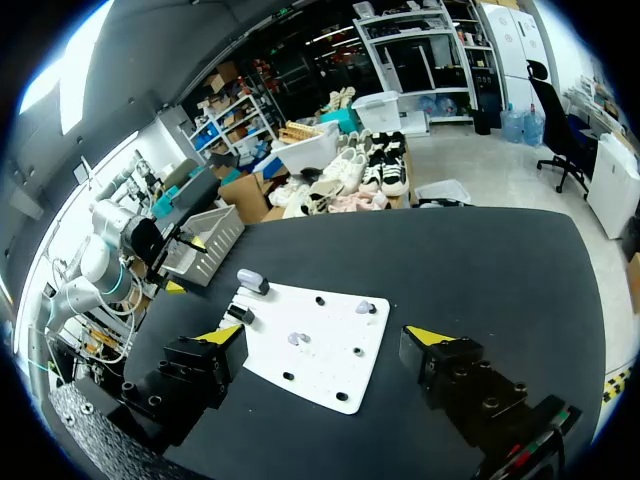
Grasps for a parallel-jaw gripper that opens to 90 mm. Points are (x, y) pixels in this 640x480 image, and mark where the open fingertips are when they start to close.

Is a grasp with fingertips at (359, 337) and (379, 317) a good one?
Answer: No

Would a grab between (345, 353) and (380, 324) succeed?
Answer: No

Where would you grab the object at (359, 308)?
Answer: [[355, 320], [376, 306]]

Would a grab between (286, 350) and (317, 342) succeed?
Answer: Yes

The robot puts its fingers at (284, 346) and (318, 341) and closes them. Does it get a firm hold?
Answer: Yes

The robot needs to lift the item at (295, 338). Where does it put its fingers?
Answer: [[290, 345], [311, 341]]

